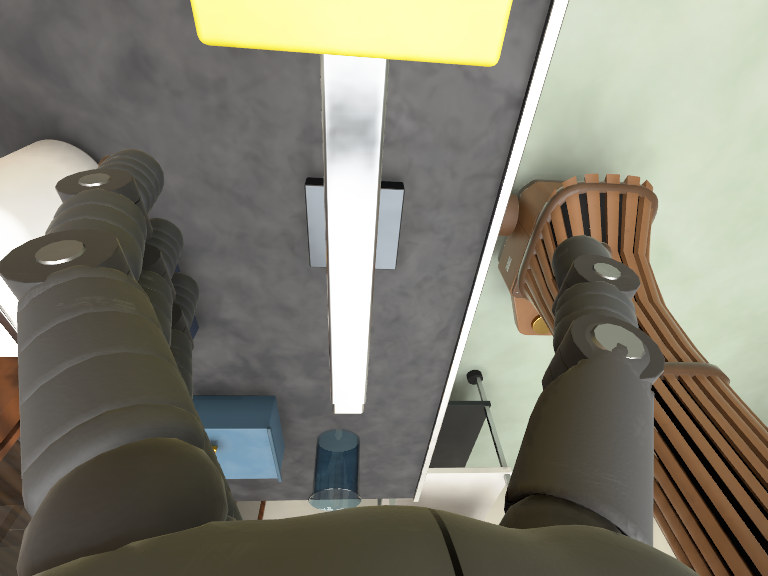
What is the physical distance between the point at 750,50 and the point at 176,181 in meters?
1.562

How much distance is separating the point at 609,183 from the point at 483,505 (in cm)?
147.5

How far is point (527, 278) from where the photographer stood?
1193mm

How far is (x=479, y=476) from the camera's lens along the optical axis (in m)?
1.535

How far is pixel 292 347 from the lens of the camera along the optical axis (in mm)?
536

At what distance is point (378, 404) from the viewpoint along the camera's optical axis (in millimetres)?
633

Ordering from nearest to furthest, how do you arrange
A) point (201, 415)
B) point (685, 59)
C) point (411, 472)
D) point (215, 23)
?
point (215, 23) < point (201, 415) < point (411, 472) < point (685, 59)

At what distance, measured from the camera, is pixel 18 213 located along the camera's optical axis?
27.7cm

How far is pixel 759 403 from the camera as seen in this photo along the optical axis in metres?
2.254

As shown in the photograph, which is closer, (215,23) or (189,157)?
(215,23)

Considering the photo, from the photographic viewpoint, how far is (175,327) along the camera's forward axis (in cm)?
11.9

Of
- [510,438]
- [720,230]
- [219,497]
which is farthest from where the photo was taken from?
[510,438]

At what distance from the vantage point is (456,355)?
551 mm

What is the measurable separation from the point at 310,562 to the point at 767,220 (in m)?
2.072

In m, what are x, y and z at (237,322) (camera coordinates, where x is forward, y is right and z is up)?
(0.501, -0.197, -0.046)

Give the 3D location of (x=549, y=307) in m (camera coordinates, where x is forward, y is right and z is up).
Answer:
(1.090, 0.484, -0.057)

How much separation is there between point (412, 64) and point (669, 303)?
1893 mm

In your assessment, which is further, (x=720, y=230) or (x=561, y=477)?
(x=720, y=230)

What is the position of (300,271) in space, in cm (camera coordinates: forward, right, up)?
(45.3, -10.2, 2.0)

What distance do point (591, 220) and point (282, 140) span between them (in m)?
0.947

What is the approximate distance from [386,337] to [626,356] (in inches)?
17.86

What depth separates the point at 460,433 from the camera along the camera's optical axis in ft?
6.315

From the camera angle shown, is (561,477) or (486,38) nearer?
(561,477)
